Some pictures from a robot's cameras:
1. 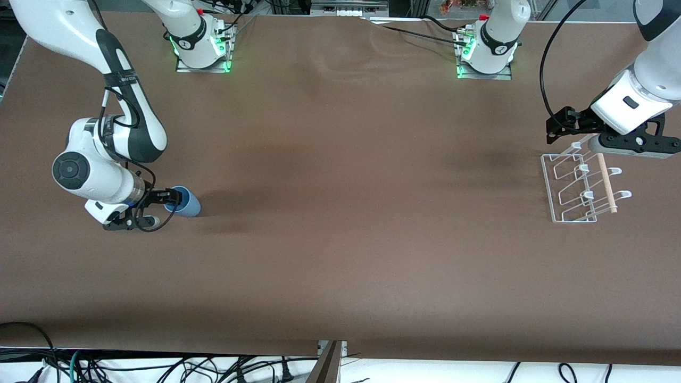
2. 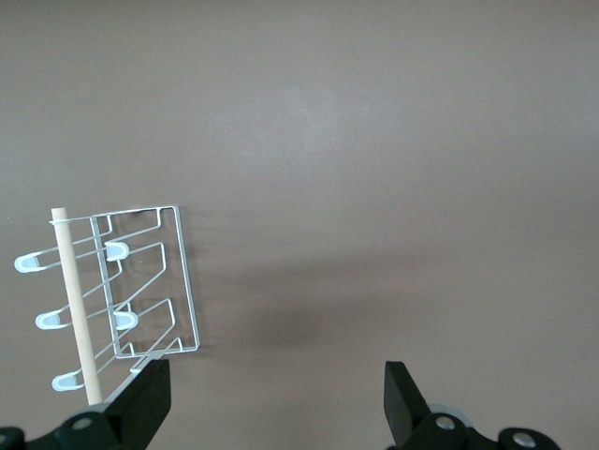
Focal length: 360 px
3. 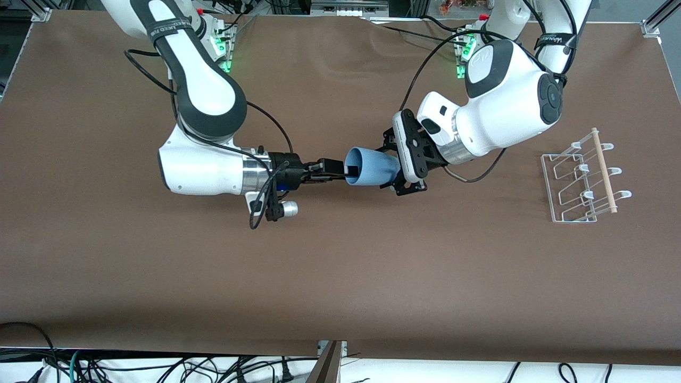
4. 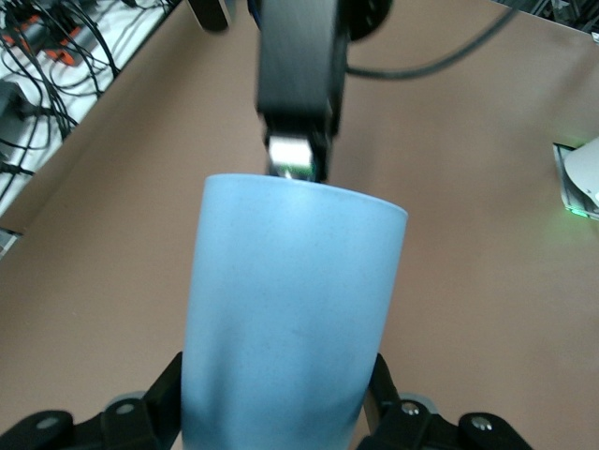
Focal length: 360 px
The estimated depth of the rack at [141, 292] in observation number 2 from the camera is 56.5 centimeters.
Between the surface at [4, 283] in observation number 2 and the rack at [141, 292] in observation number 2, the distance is 22.0 centimeters.
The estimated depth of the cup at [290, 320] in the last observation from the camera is 10.2 centimeters.
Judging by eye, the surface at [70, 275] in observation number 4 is 49.6 centimeters from the camera.
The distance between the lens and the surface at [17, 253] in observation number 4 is 49.8 centimeters.
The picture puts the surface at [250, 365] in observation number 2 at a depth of 57.4 centimeters.
